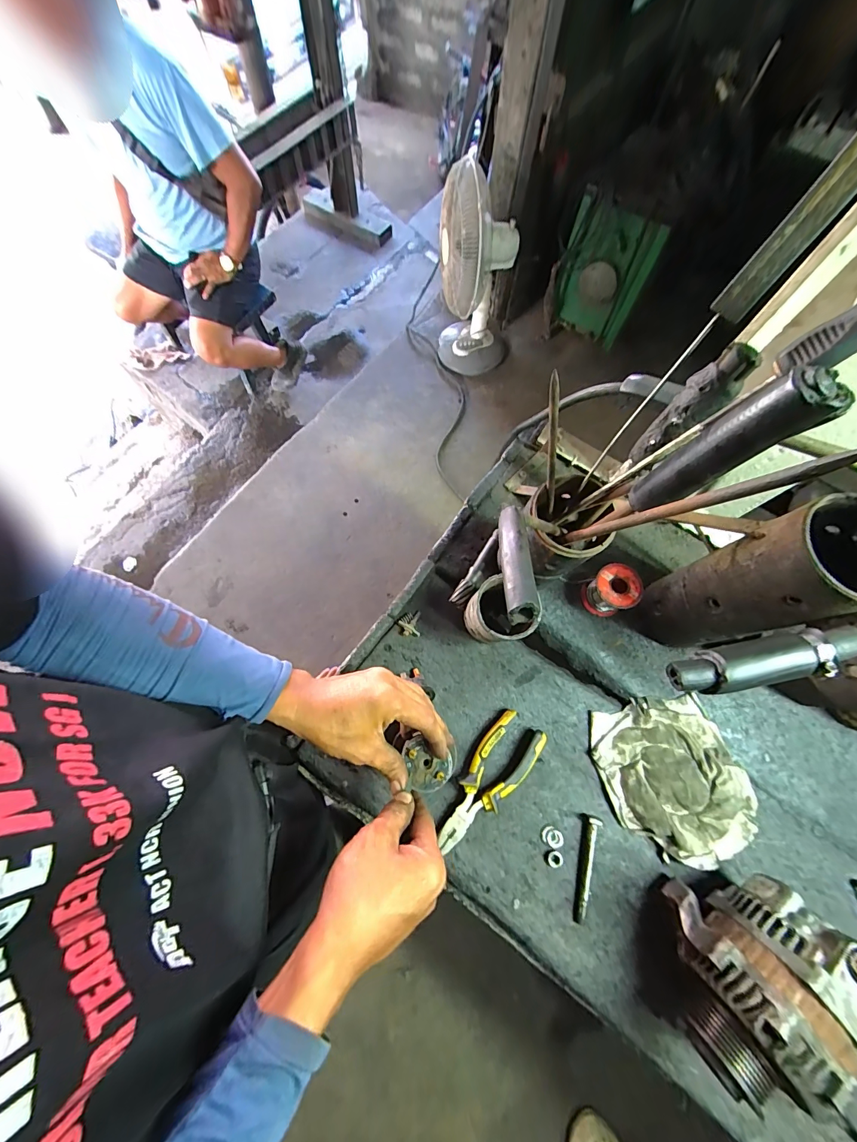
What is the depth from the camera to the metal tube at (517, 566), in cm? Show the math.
Edge pixels: (507, 505), (526, 623)
Actual size across the view ≈ 7.2 cm
Apparent size = √((526 − 507)² + (623 − 505)²) = 120 px
Focal length ≈ 390 px
Depth = focal length × actual size ÷ apparent size = 390 × 7.2 ÷ 120 = 23.4 cm
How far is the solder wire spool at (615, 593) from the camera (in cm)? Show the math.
Edge pixels: (581, 590), (643, 590)
Actual size across the view ≈ 7.7 cm
Apparent size = 643 − 581 = 62 px
Depth = focal length × actual size ÷ apparent size = 390 × 7.7 ÷ 62 = 48.4 cm
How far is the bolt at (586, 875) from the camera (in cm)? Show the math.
Edge pixels: (592, 816), (581, 924)
Actual size across the view ≈ 11.7 cm
Apparent size = √((592 − 581)² + (924 − 816)²) = 109 px
Depth = focal length × actual size ÷ apparent size = 390 × 11.7 ÷ 109 = 41.9 cm
